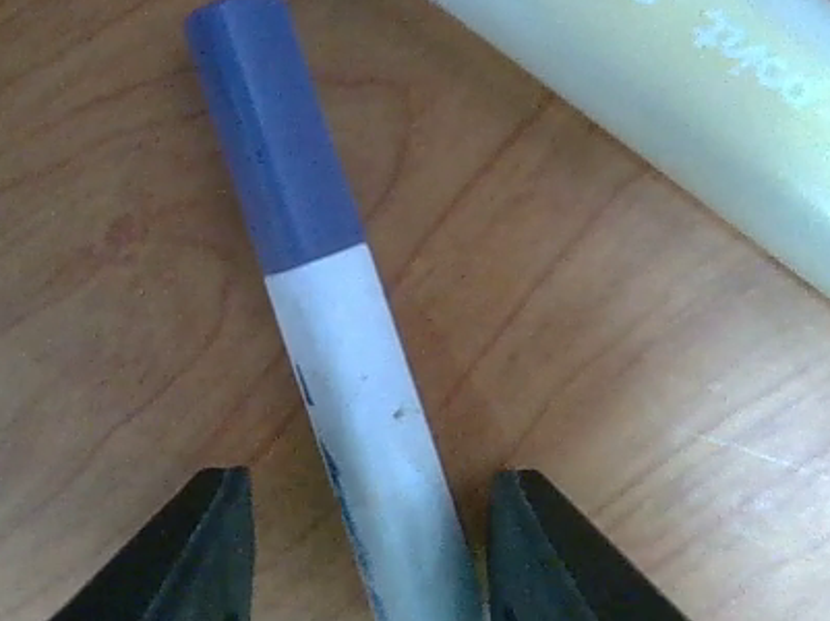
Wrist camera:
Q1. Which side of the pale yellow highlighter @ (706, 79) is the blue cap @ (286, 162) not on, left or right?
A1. right

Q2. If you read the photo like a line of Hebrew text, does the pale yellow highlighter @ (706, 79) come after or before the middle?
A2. before

